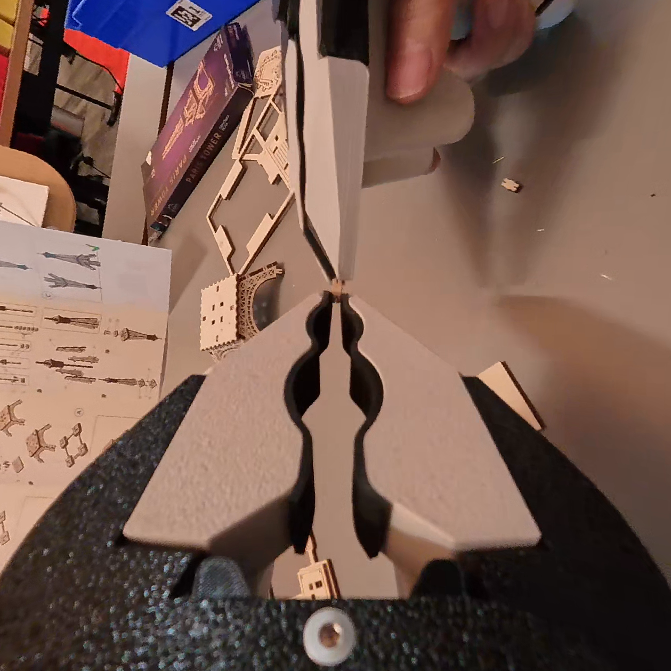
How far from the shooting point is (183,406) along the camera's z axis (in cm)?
8.8

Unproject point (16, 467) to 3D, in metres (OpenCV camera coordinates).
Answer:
(-0.290, 0.120, 0.387)

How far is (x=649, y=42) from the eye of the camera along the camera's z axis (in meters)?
0.165

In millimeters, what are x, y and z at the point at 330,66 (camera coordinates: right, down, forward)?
(-1, -77, 124)

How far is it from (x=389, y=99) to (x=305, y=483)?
0.125 m

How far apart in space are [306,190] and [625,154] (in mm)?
123

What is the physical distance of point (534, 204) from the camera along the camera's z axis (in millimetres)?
186

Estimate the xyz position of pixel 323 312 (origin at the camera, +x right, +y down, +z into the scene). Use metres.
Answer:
(-0.003, -0.007, 0.125)

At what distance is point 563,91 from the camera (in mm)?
185

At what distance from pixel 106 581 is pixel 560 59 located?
0.238 meters

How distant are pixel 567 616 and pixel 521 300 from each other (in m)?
0.148

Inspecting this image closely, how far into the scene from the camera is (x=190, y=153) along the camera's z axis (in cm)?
40.2

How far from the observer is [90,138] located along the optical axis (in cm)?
341.8

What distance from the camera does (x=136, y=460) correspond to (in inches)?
2.99

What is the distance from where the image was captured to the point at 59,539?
63 mm

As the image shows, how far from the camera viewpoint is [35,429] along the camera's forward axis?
388 mm
